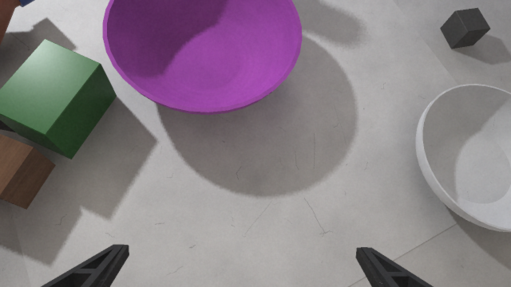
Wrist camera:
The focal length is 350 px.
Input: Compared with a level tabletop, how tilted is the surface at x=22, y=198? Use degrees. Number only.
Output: 90
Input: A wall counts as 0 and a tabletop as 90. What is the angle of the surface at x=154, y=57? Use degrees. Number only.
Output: 54
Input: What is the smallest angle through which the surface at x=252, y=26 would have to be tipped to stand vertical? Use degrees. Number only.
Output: 47
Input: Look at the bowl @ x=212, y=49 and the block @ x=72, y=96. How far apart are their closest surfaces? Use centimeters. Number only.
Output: 0.7
